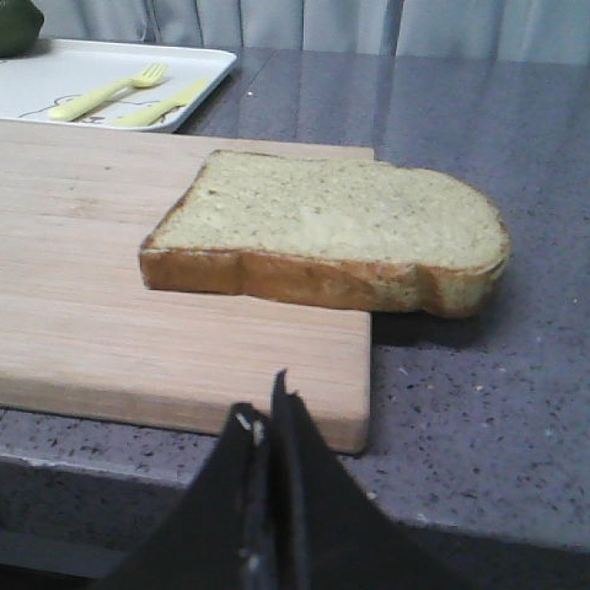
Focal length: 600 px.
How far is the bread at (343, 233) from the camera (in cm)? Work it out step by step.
Physical size: about 14.1 cm
Edge pixels: (163, 219), (509, 246)
Apparent size = sqrt((509 - 163)^2 + (246 - 219)^2) = 347 px
Depth = focal length * physical size / apparent size = 600 * 14.1 / 347 = 24.4 cm
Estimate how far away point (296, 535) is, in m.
0.07
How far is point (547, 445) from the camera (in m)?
0.20
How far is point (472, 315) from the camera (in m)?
0.26
